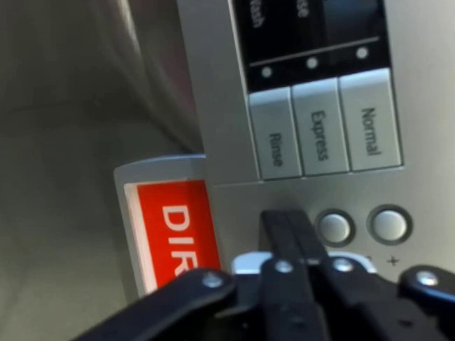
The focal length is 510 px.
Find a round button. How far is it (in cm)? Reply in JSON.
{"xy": [334, 225], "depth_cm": 17.4}
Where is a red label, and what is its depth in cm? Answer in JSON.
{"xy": [173, 200], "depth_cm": 22.0}
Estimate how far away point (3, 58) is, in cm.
28.6
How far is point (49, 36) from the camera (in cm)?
26.3
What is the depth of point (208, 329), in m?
0.120
